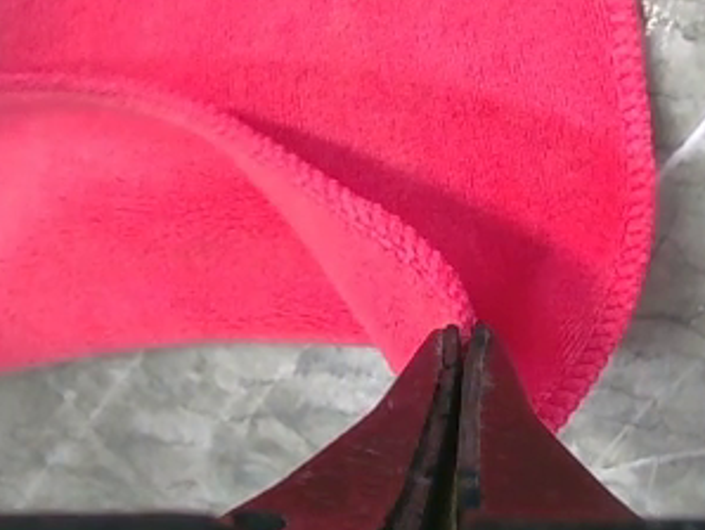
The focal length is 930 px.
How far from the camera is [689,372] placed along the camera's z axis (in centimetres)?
20.2

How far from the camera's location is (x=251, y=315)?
0.797 ft

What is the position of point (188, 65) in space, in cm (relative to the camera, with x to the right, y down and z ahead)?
(-4.1, -5.1, 24.3)

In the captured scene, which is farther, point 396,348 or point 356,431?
point 396,348

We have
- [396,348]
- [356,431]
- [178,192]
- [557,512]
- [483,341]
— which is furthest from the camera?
[178,192]

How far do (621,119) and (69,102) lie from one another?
139 millimetres

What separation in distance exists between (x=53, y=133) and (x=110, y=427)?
0.083 meters

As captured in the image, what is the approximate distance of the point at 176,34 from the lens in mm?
244

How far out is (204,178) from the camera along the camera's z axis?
9.40 inches

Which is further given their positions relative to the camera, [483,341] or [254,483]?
[254,483]

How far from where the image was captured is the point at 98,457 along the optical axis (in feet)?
0.916

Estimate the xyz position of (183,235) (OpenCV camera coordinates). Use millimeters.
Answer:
(-42, -8, 245)

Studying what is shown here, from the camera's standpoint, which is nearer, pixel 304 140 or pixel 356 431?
pixel 356 431

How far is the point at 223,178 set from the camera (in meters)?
0.237

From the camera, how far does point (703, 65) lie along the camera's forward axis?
0.194 metres

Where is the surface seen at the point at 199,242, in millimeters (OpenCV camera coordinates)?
(-38, -6, 244)

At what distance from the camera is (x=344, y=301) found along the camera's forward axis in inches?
9.06

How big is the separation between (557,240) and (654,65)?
0.045 meters

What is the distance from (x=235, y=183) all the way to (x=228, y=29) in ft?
0.127

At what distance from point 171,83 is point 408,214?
0.072m

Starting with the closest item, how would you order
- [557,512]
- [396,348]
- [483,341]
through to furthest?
[557,512], [483,341], [396,348]

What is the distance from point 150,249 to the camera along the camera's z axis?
0.249m

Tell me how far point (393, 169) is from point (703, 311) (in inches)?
3.12
